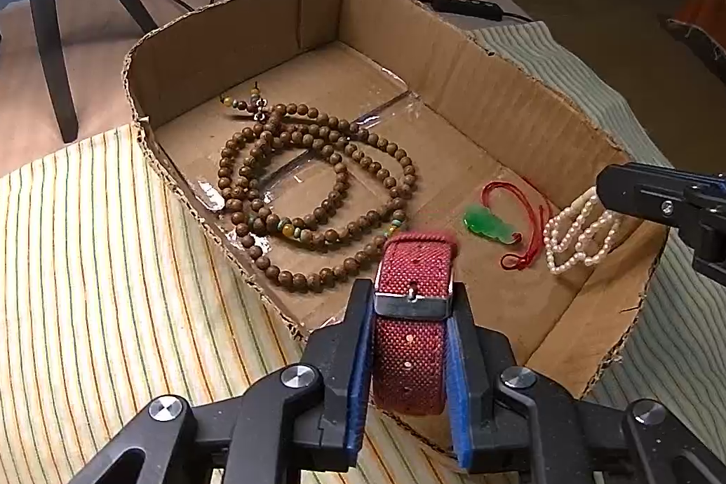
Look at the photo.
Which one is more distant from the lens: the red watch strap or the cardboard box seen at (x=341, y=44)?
the cardboard box

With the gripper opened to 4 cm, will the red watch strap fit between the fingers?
yes

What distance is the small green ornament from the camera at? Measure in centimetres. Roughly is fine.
23 cm

